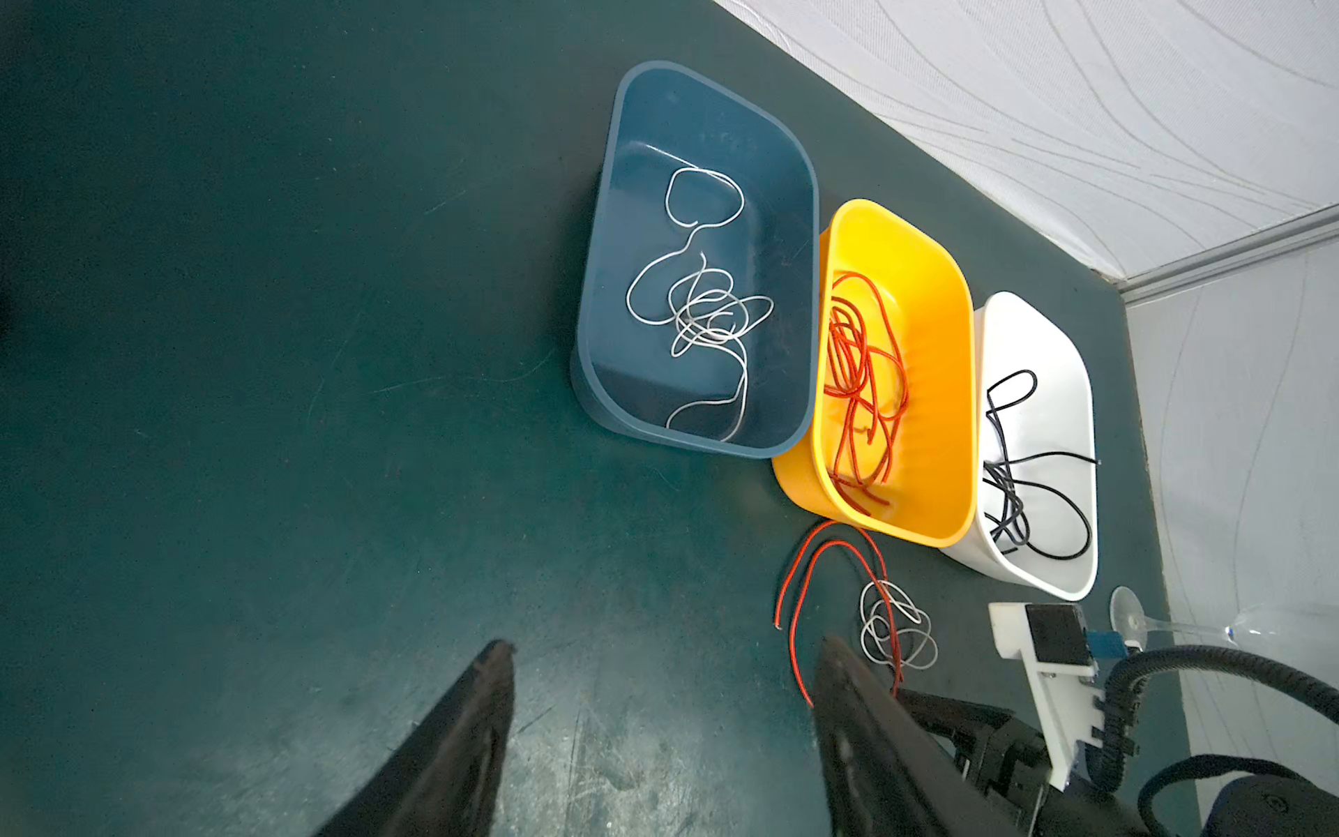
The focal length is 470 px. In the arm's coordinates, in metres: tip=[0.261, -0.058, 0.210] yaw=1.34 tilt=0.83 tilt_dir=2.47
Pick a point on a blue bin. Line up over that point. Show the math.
Blue bin: at (681, 120)
Where the gripper would land: (516, 586)
Offset right in the image ≈ 0.088 m
Offset up in the image ≈ 0.305 m
Image right, in the arm's axes = (cos(yaw), sin(yaw)) = (cos(1.34), sin(1.34)) = (0.229, 0.973)
Image up, in the arm's axes = (-sin(yaw), cos(yaw)) = (-0.973, 0.229)
Move = offset right × image right + offset up × image up = 0.088 × (0.229, 0.973) + 0.305 × (-0.973, 0.229) = (-0.277, 0.155) m
Goal = tip + move = (0.261, -0.058) + (-0.277, 0.155) = (-0.016, 0.097) m
Distance to move = √((-0.277)² + 0.155²) = 0.317 m
Already lined up (within 0.02 m)? 0.317 ≥ 0.02, so no
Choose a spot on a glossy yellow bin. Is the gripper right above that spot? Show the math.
Glossy yellow bin: at (876, 245)
Where the gripper would land: (516, 586)
Offset right in the image ≈ 0.277 m
Offset up in the image ≈ 0.255 m
Image right, in the arm's axes = (cos(yaw), sin(yaw)) = (cos(1.34), sin(1.34)) = (0.229, 0.973)
Image up, in the arm's axes = (-sin(yaw), cos(yaw)) = (-0.973, 0.229)
Move = offset right × image right + offset up × image up = 0.277 × (0.229, 0.973) + 0.255 × (-0.973, 0.229) = (-0.185, 0.328) m
Goal = tip + move = (0.261, -0.058) + (-0.185, 0.328) = (0.076, 0.270) m
Distance to move = √((-0.185)² + 0.328²) = 0.377 m
Lined up (within 0.02 m)? 0.377 ≥ 0.02, so no
